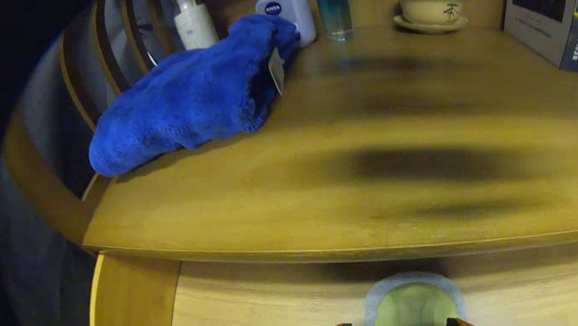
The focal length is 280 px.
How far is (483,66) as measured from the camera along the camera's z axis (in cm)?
17.3

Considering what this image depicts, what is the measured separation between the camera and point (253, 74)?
0.155 metres

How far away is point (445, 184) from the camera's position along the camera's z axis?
0.331 ft

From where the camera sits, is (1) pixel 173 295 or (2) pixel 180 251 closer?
(2) pixel 180 251

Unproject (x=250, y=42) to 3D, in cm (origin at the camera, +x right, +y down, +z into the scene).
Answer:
(-3.4, -9.2, 16.9)

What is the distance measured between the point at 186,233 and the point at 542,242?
0.541 feet

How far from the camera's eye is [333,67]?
0.226m

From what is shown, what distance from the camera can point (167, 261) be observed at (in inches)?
10.12

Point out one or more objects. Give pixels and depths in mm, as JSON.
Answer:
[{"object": "open drawer", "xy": [568, 309], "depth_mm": 95}]

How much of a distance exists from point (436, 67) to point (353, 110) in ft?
0.295

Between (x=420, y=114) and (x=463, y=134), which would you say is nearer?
(x=463, y=134)

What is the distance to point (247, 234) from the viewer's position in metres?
0.119

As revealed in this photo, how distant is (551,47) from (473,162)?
8.29 inches

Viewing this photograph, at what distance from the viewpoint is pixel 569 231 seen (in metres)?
0.062

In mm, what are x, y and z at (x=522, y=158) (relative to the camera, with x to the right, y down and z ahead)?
(106, -8, 96)

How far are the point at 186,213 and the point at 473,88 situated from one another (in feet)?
0.643

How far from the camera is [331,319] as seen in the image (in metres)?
0.176

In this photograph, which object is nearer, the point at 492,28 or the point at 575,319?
the point at 575,319
